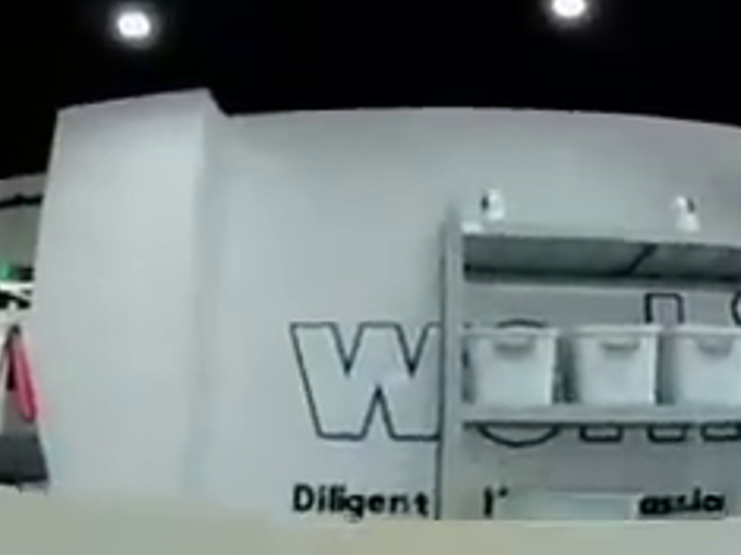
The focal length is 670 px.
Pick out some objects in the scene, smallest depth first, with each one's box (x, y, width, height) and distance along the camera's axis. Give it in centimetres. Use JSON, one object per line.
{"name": "white storage bin", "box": [568, 325, 94, 82], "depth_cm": 185.6}
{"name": "white storage bin", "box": [464, 325, 94, 82], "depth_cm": 193.8}
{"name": "white storage bin", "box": [495, 489, 145, 34], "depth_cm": 217.1}

